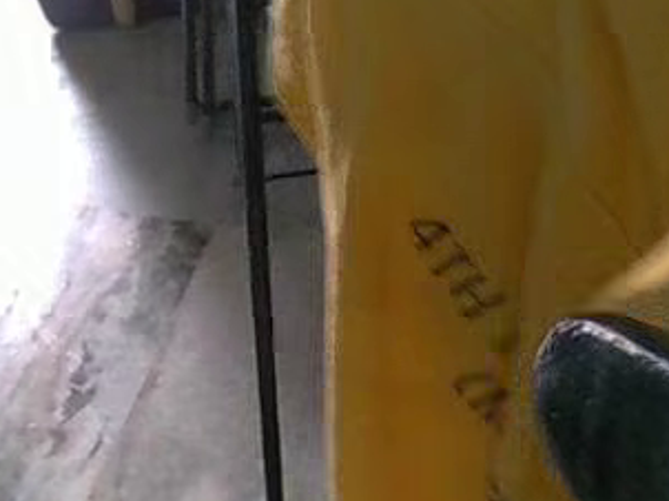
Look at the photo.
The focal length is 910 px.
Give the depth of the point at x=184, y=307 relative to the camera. about 107.5 cm
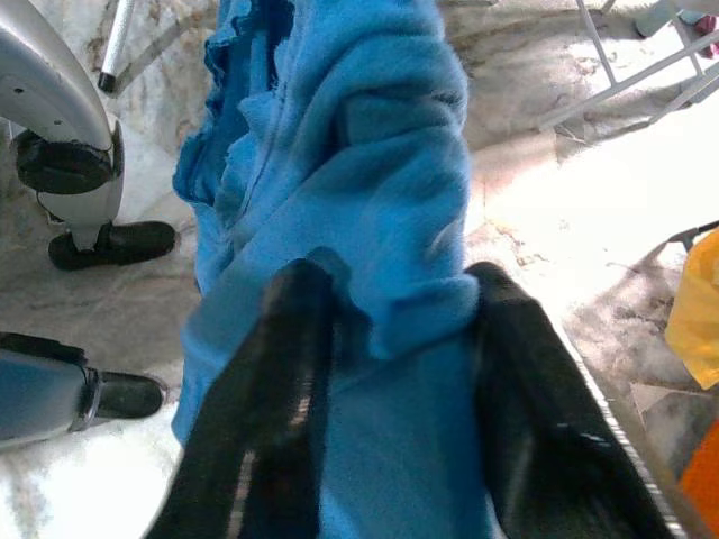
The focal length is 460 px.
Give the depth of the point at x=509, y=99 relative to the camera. about 111.0 cm
